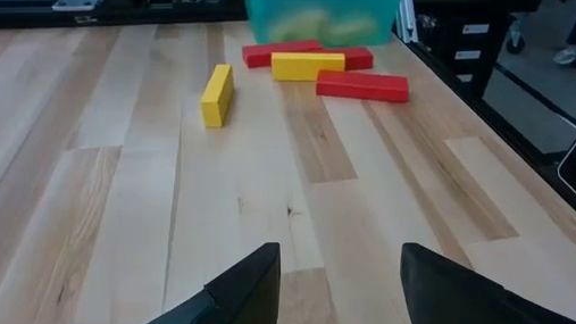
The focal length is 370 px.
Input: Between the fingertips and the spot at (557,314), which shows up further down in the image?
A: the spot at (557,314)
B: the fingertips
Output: A
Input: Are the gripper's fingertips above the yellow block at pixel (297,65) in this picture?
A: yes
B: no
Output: B
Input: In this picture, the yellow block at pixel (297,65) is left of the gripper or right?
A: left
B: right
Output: A
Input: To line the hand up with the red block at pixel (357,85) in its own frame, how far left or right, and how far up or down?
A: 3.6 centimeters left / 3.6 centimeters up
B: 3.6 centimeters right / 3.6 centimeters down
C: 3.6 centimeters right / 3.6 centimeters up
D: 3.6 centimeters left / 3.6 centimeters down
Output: C
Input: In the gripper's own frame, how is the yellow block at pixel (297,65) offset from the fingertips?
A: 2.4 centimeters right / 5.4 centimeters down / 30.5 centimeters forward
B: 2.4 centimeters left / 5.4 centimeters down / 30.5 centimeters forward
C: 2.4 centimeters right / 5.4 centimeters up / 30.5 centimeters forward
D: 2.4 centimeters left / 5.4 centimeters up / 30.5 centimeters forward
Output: D
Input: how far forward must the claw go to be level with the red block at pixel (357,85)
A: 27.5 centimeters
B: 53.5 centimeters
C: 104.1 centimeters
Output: A
